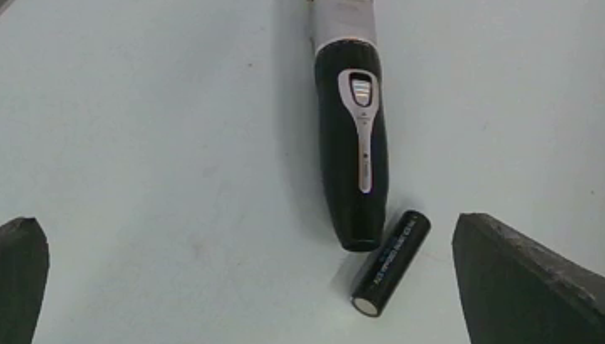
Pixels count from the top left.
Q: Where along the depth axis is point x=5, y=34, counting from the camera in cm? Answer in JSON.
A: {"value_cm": 40.9}
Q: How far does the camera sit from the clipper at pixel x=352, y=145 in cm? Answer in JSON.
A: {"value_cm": 40.0}
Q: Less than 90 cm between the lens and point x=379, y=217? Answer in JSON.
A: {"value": true}
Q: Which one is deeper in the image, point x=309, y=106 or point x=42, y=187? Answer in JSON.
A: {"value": "point x=309, y=106"}
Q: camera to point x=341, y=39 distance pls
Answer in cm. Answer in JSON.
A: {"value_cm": 43.8}
